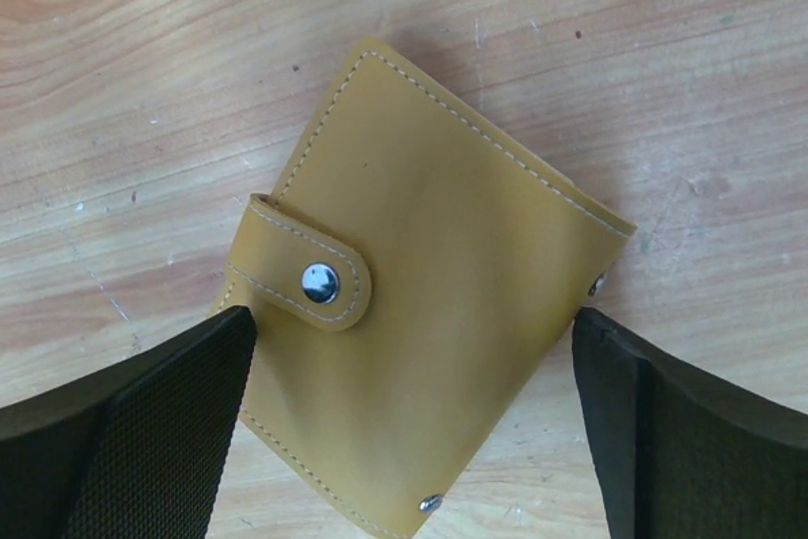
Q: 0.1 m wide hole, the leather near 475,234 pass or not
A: Yes.
